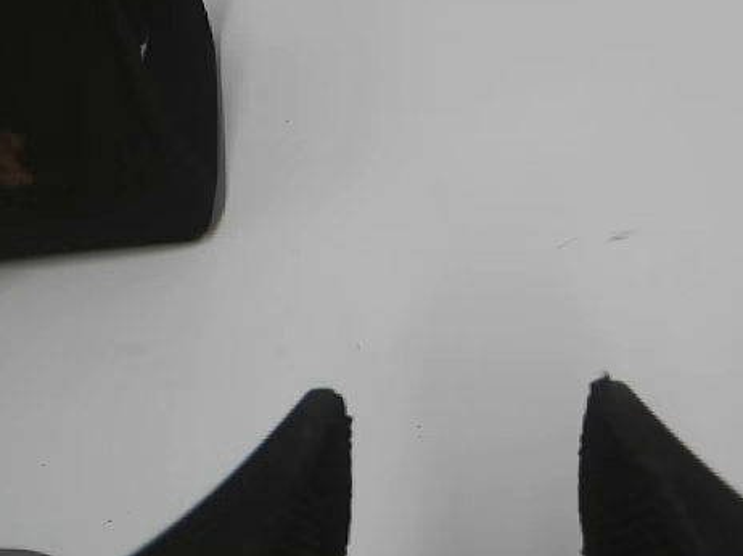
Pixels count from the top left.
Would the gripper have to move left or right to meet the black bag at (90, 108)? left
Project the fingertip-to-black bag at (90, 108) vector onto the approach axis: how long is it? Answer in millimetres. 227 millimeters
